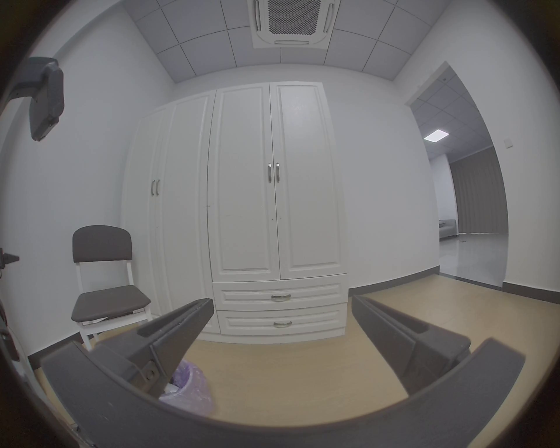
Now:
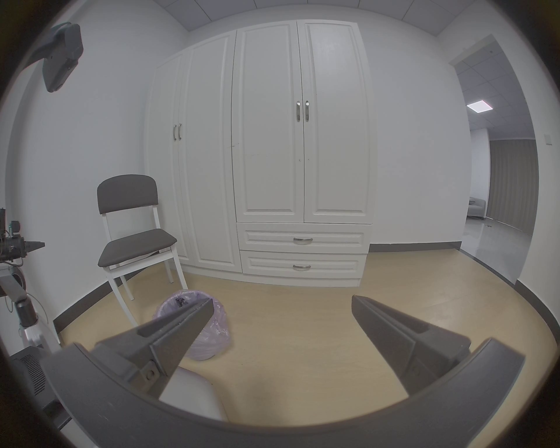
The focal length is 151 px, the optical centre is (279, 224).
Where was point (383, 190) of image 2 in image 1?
[355, 235]
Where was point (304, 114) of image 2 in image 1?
[275, 175]
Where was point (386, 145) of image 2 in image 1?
[353, 193]
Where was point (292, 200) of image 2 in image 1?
[268, 258]
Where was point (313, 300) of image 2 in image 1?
[298, 357]
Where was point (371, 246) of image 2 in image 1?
[350, 291]
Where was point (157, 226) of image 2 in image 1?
[131, 282]
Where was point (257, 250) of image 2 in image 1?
[235, 310]
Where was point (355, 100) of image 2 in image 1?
[320, 159]
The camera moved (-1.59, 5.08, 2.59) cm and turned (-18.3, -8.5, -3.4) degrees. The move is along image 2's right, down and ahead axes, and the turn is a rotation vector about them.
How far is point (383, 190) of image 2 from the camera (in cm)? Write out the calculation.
Match in image 1: (355, 235)
Lens distortion: too large to triangulate
Depth ≈ 121.1 cm
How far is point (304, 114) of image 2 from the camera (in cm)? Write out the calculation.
Match in image 1: (275, 175)
Lens distortion: too large to triangulate
Depth ≈ 67.4 cm
